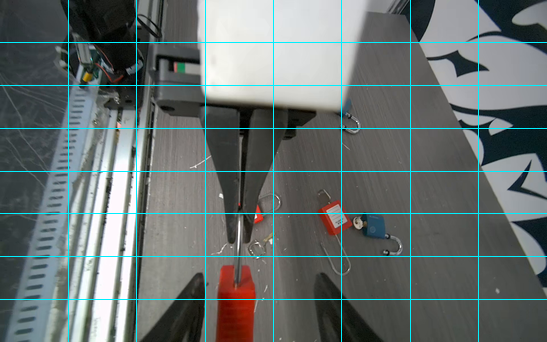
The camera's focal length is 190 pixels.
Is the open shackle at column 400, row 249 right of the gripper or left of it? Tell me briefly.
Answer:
Should be right.
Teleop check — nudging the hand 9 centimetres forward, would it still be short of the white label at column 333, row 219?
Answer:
yes
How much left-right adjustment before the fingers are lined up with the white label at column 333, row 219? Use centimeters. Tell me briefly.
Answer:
12.5 centimetres to the right.
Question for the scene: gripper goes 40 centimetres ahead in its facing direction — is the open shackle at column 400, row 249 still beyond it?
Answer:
no
